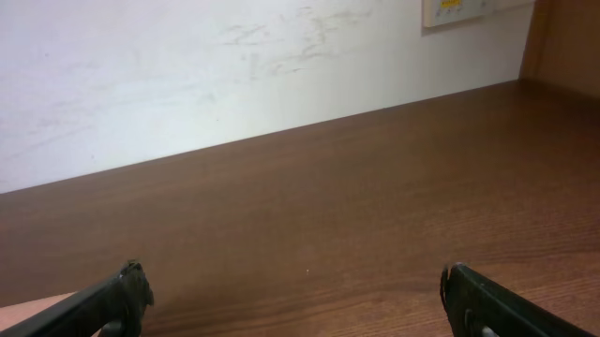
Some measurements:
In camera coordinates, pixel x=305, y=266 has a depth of 0.316 m.
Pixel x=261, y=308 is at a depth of 0.282 m.
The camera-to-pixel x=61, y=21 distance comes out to 0.489 m.
